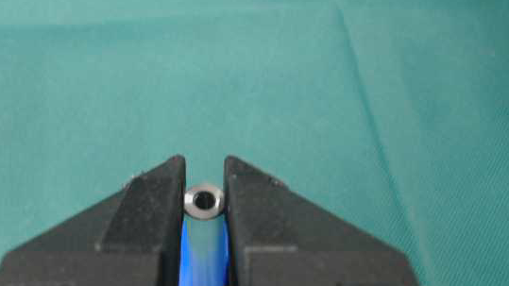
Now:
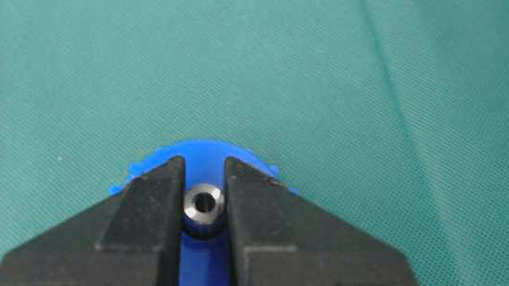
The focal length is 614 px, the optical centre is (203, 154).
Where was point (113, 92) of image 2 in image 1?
[141, 161]
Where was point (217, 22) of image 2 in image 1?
[231, 99]
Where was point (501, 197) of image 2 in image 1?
[479, 257]
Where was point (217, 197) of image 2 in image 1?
moved
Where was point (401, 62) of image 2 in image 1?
[392, 136]
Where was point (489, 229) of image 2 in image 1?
out of view
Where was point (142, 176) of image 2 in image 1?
on the gripper
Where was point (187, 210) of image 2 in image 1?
moved
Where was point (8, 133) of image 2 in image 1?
[51, 197]
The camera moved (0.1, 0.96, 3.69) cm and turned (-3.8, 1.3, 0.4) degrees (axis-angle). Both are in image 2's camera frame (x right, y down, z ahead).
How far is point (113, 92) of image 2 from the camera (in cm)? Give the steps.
Same point in image 1: (141, 161)
Lens distortion: small
Corrected for the turn = (141, 161) rotated by (3.8, -1.3, -0.4) degrees = (127, 121)
Shift in y = 121 − 92 = 29 px
Pixels from centre = 121 − 154 = -33 px
Depth = (focal length × move down − pixels from centre × move ahead) / shift = (614 × 0.96 − (-33) × 3.69) / 29 = (589.44 − (-121.77)) / 29 = 711.21 / 29 = 24.5 cm
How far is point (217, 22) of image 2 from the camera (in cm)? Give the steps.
Same point in image 1: (231, 99)
Lens distortion: small
Corrected for the turn = (231, 99) rotated by (3.8, -1.3, -0.4) degrees = (217, 58)
Shift in y = 58 − 22 = 36 px
Pixels from centre = 58 − 154 = -96 px
Depth = (focal length × move down − pixels from centre × move ahead) / shift = (614 × 0.96 − (-96) × 3.69) / 36 = (589.44 − (-354.24)) / 36 = 943.68 / 36 = 26.2 cm
